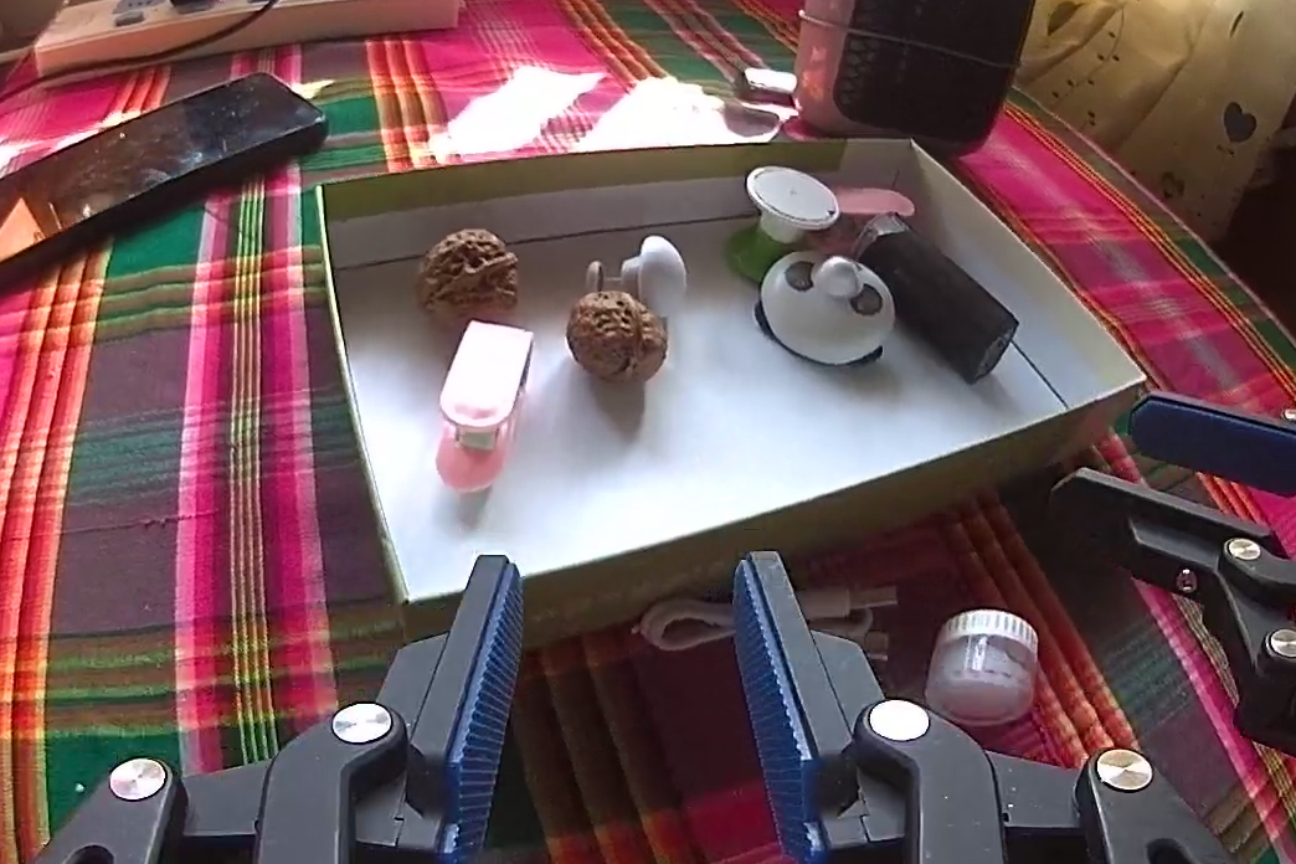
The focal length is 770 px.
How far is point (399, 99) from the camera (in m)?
0.33
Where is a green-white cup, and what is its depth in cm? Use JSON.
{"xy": [785, 214], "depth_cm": 24.7}
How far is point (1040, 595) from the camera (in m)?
0.20
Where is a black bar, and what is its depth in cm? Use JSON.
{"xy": [954, 308], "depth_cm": 24.2}
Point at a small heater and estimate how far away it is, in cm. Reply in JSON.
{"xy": [916, 32], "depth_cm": 31.8}
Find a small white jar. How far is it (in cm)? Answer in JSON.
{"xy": [983, 664], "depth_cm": 15.3}
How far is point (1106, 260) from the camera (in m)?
0.34
